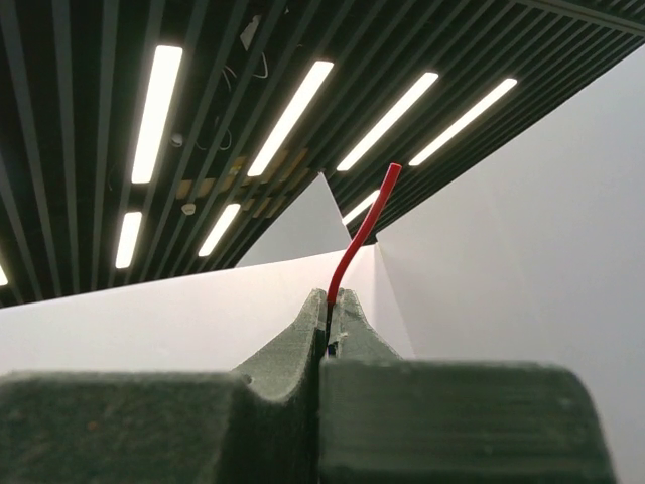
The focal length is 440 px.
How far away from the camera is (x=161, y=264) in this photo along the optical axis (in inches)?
168.55

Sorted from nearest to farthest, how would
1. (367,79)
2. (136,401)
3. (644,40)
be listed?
(136,401), (367,79), (644,40)

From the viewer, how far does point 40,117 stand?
2.100 meters

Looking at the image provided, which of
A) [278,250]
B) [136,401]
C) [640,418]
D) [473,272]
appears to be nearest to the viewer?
[136,401]

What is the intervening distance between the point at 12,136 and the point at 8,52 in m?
0.668

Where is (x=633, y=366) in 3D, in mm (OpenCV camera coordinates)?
(506, 203, 667)

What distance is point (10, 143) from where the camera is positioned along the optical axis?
7.344ft

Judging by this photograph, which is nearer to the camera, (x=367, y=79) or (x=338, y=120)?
(x=367, y=79)

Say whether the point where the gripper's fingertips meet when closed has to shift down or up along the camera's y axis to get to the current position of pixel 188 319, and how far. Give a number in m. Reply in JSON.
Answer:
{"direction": "down", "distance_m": 0.142}

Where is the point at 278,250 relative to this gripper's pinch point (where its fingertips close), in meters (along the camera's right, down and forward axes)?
(-0.159, 0.012, 1.456)

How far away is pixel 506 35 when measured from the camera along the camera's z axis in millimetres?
2408

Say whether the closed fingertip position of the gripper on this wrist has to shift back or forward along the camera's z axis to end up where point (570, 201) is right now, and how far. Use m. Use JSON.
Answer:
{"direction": "forward", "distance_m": 0.581}

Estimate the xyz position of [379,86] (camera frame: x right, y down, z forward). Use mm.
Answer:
(340, -919, 2568)

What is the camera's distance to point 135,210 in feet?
10.403

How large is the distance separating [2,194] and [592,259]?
9.426 ft

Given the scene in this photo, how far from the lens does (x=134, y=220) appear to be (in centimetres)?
328.4

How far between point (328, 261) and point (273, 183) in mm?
2384

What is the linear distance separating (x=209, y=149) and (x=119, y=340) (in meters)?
1.987

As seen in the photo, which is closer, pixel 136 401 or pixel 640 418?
pixel 136 401

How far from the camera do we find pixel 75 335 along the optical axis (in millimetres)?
847

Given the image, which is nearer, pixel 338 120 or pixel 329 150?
pixel 338 120

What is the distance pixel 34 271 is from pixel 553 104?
172.36 inches

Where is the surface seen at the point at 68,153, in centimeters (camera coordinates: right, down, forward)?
(-130.7, -45.4, 234.6)

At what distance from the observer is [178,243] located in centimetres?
399.6

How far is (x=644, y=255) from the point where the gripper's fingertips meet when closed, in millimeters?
699

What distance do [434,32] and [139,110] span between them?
1.517 m

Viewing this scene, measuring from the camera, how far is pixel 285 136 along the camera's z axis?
2716 millimetres
